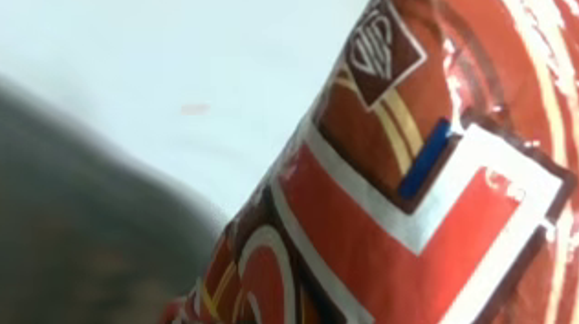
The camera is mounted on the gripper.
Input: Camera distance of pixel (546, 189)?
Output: 0.071 metres
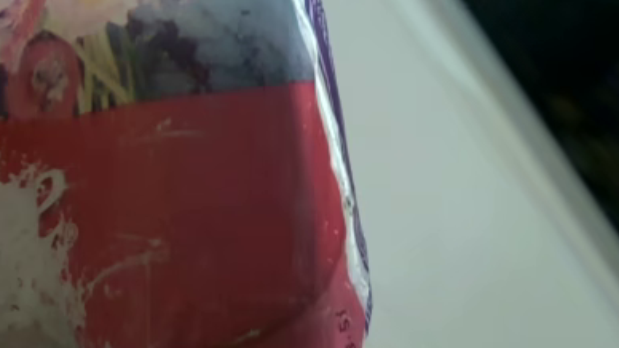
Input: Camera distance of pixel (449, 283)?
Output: 0.579 metres
